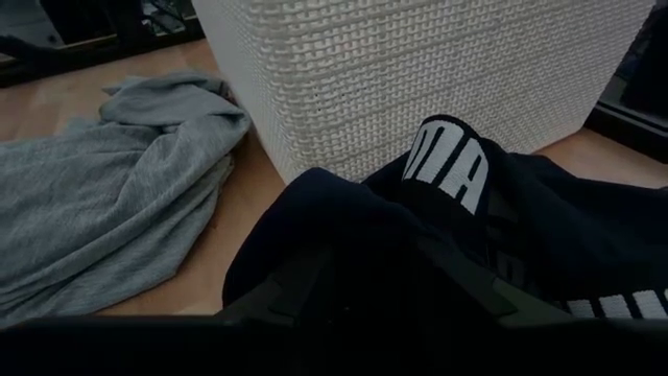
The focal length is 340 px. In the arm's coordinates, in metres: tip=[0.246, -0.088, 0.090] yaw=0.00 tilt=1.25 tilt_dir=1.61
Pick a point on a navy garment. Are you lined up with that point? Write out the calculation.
Navy garment: pixel (364, 235)
Going straight down, the gripper lands at: (368, 247)
Offset right in the image ≈ 0.000 m
Offset up in the image ≈ -0.008 m, after correcting for the viewing angle (in raw pixels, the point is above the landing spot)
Image right, in the arm's axes = (cos(yaw), sin(yaw)) = (cos(0.00), sin(0.00)) = (1.000, 0.000)
Image up, in the arm's axes = (-sin(yaw), cos(yaw)) = (0.000, 1.000)
Move = offset right × image right + offset up × image up = 0.000 × (1.000, 0.000) + (-0.008) × (0.000, 1.000) = (0.000, -0.008) m
New position = tip + move = (0.246, -0.088) + (0.000, -0.008) = (0.246, -0.096) m
Distance to move = √(0.000² + (-0.008)²) = 0.008 m
Lined up (within 0.02 m)? 0.008 < 0.02, so yes
